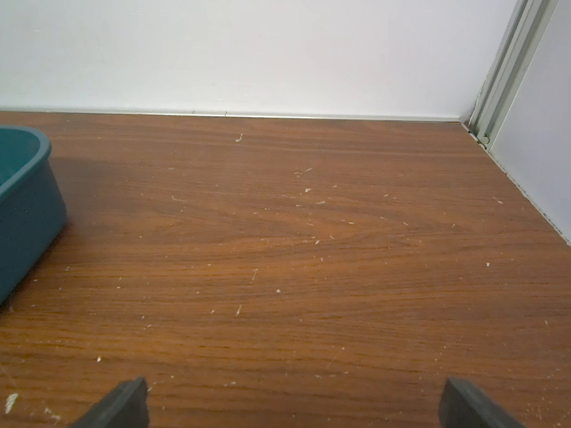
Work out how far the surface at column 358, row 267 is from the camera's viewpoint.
25.5 centimeters

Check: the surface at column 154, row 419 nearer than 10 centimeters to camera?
no

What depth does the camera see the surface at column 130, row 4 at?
38.9 centimeters

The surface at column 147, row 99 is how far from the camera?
45.8 centimeters

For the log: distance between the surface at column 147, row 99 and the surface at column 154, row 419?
41.0 centimeters

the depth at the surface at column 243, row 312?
21.9 centimeters

